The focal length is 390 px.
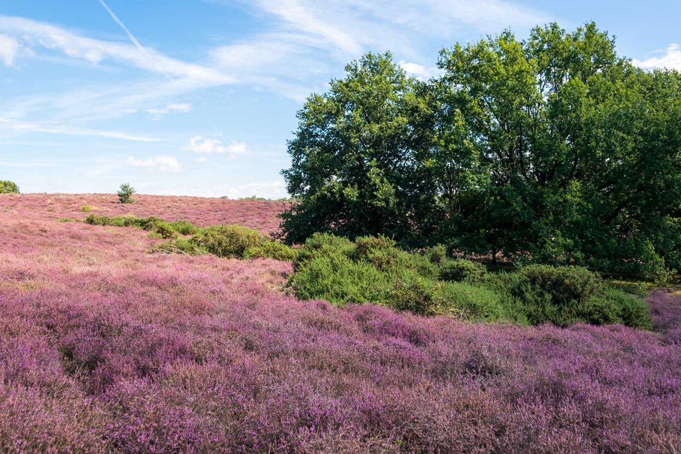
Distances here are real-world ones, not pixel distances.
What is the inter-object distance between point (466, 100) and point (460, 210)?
217 inches

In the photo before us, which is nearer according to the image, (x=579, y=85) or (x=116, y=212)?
(x=579, y=85)

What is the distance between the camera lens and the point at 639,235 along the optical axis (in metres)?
15.5

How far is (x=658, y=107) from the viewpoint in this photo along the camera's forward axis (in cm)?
1594

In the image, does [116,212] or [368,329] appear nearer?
[368,329]

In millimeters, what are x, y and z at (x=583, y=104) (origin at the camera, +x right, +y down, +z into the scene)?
(10068, -5072, 15576)

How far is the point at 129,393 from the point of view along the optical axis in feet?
10.8

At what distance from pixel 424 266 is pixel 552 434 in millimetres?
8188

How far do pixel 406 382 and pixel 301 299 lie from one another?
16.9 feet

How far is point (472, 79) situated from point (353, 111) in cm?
608

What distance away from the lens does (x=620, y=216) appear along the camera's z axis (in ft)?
55.6

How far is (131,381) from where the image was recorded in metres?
3.64

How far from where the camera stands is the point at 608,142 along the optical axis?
585 inches

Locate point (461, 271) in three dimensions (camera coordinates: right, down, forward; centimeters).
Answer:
(343, 126, 1095)

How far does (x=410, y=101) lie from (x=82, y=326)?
1839 centimetres

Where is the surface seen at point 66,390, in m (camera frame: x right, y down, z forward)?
(-2.27, 1.35, 3.33)

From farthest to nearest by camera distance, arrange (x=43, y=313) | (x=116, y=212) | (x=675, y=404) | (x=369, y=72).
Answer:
1. (x=116, y=212)
2. (x=369, y=72)
3. (x=43, y=313)
4. (x=675, y=404)

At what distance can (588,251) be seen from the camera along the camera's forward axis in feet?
52.1

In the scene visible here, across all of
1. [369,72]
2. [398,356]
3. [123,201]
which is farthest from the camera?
[123,201]

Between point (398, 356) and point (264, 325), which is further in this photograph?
point (264, 325)

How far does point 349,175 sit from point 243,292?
12478mm

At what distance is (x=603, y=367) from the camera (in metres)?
4.60

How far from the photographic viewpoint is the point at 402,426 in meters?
3.08
